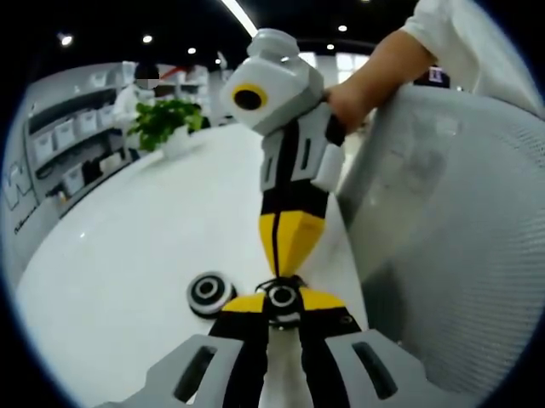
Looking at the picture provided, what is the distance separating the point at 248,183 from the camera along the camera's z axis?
34.1 cm

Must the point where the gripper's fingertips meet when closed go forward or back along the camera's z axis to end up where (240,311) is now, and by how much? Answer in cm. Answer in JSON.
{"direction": "back", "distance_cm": 3.4}

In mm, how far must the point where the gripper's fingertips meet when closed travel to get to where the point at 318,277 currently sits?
51

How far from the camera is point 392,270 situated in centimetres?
15.7

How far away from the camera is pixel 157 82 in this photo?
1.771 m

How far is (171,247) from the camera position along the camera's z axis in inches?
8.05

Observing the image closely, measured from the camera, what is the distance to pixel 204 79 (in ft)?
10.436

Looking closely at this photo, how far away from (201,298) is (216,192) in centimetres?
23.2

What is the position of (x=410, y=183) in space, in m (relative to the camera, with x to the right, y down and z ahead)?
(0.143, -0.028, 0.156)

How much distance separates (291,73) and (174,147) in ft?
2.418

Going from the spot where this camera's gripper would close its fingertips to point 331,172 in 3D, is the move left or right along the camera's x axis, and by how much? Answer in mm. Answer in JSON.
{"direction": "right", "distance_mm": 31}

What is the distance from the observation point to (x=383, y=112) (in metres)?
0.189

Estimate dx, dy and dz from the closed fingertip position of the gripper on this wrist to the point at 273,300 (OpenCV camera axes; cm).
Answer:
(-0.7, 0.7, 0.2)

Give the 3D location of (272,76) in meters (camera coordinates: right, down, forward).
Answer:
(-0.004, -0.093, 0.102)

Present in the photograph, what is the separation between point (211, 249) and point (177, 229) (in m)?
0.082

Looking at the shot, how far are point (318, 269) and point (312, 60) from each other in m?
5.169

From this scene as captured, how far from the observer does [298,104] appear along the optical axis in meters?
0.122

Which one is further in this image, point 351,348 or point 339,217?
point 339,217

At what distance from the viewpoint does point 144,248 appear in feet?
0.674

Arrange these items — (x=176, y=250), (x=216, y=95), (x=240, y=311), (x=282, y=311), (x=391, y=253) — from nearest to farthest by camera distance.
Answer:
(x=240, y=311)
(x=282, y=311)
(x=391, y=253)
(x=176, y=250)
(x=216, y=95)

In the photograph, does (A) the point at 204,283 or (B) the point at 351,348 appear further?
(A) the point at 204,283

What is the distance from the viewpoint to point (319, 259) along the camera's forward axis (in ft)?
0.563

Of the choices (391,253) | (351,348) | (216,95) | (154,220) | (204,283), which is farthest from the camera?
(216,95)

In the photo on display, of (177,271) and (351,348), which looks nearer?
(351,348)

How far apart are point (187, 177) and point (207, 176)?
0.072 m

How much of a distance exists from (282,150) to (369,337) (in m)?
0.145

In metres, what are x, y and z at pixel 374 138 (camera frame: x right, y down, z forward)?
(0.131, -0.097, 0.209)
